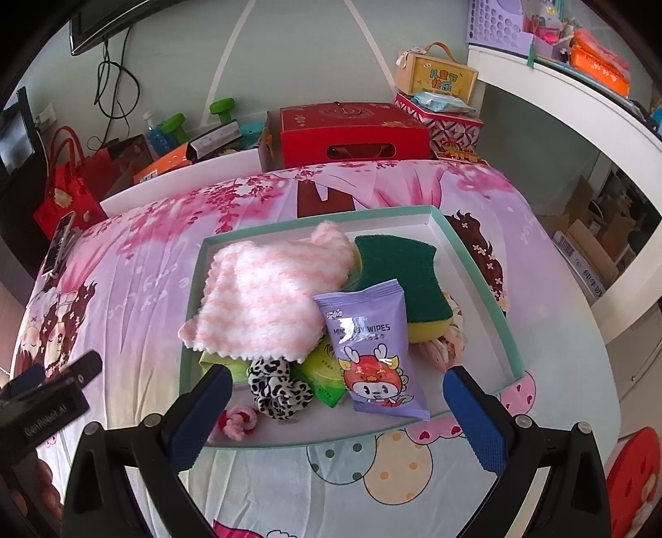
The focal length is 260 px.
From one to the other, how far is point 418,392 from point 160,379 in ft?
0.776

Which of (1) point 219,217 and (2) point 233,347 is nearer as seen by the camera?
(2) point 233,347

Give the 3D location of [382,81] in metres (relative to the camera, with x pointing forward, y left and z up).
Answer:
(0.543, -0.137, 0.611)

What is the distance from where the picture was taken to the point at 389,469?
161 mm

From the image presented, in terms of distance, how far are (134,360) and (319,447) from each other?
0.719 ft

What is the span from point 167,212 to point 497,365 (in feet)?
1.700

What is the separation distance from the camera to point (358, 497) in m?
0.149

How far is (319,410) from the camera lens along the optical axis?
0.191 m

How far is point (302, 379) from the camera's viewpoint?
182 millimetres

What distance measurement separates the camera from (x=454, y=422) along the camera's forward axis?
17.8cm

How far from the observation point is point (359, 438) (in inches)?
7.05

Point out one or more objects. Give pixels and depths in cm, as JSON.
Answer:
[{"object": "tray", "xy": [477, 330], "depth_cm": 22.3}, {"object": "green packet", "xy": [323, 373], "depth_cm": 18.2}]

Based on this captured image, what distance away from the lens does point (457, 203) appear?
0.340m

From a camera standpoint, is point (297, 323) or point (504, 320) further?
point (504, 320)

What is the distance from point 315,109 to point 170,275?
0.541 meters

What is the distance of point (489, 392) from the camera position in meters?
0.186

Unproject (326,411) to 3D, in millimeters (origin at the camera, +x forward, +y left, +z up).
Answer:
(190, 7, -97)

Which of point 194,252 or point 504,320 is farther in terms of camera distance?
point 194,252
